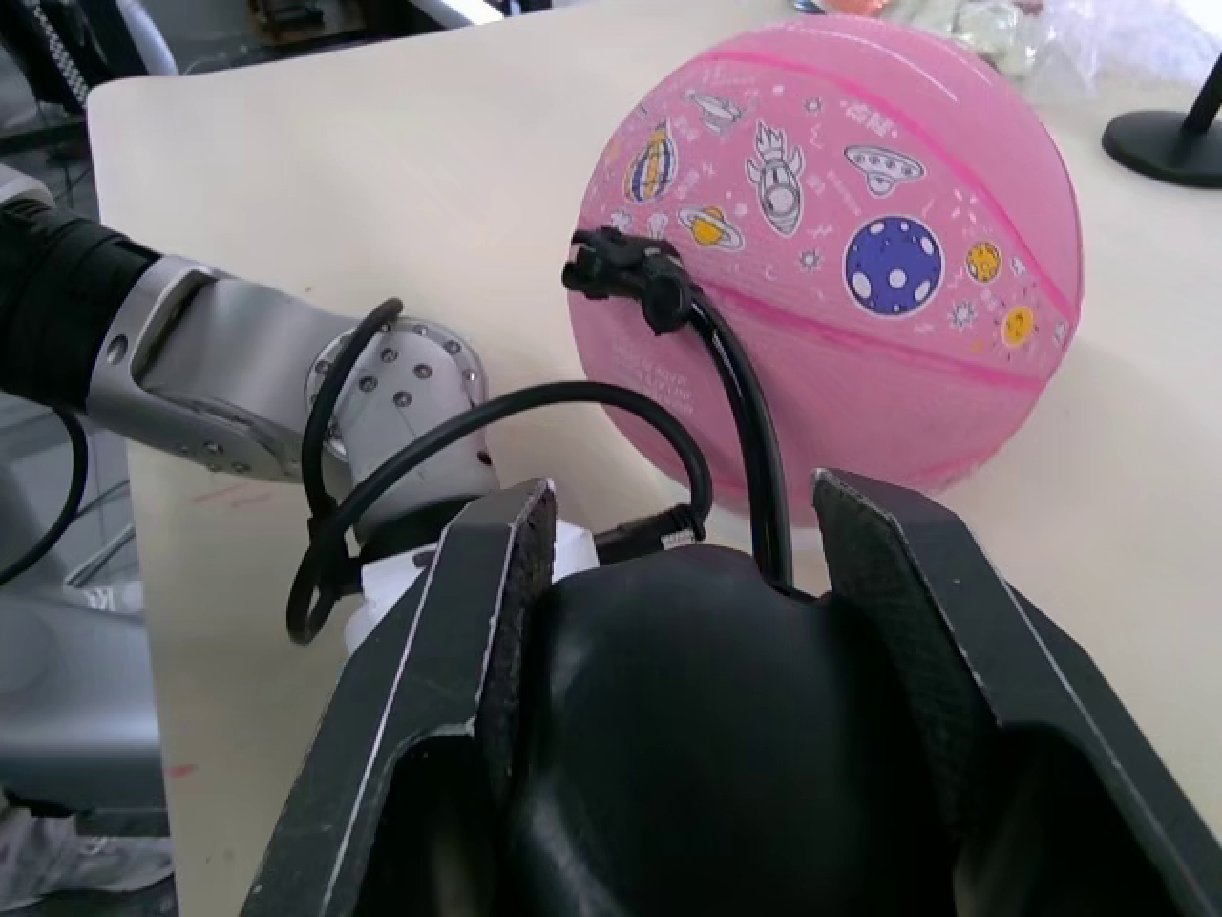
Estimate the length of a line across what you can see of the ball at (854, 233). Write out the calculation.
Real size ≈ 15.0 cm
Edges: (716, 48), (1007, 436)
Apparent size = sqrt((1007 - 716)^2 + (436 - 48)^2) = 485 px
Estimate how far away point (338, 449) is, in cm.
23.8
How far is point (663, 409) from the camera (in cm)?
21.6
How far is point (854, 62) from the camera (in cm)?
21.8
